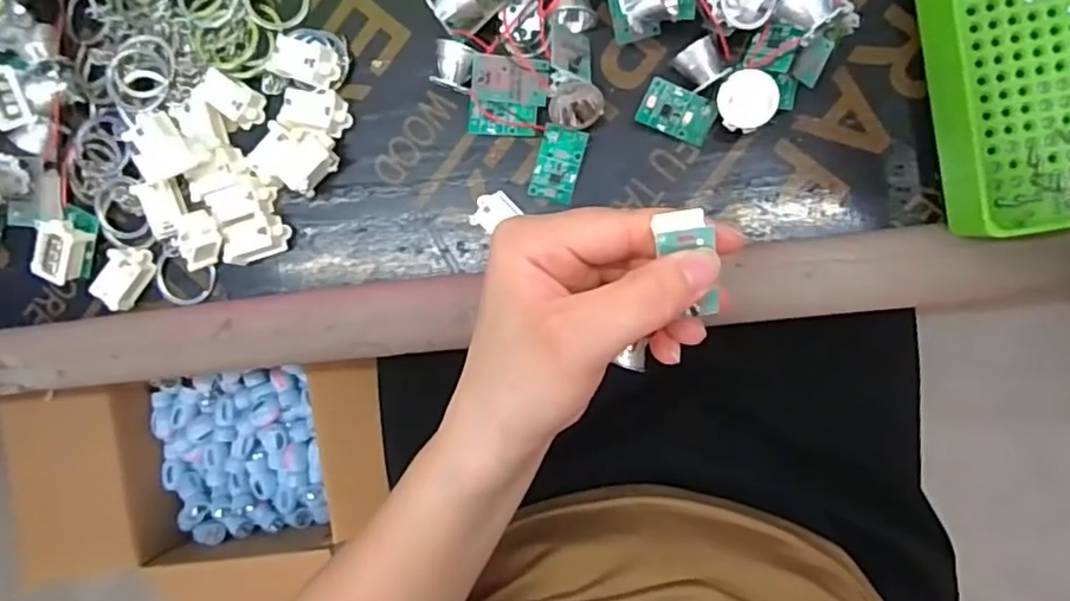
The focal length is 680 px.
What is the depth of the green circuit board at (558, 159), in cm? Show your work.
Endpoints: (573, 130), (552, 202)
Real span ≈ 3.4 cm
Apparent span = √((573 - 552)² + (202 - 130)²) = 75 px
Distance from the camera = focal length · real span / apparent span = 680 · 3.4 / 75 = 30.8 cm
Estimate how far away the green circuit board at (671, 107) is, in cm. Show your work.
Endpoints: (642, 97), (711, 128)
Real span ≈ 3.2 cm
Apparent span = √((711 - 642)² + (128 - 97)²) = 76 px
Distance from the camera = focal length · real span / apparent span = 680 · 3.2 / 76 = 28.6 cm
